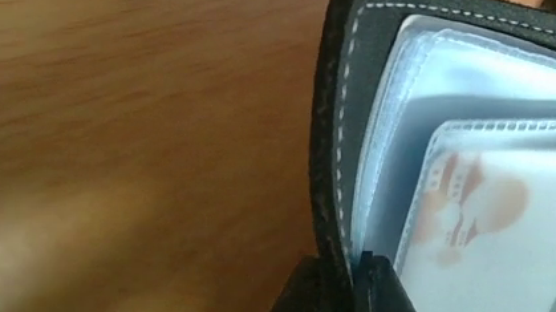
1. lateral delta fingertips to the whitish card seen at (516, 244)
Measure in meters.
Right 0.032 meters
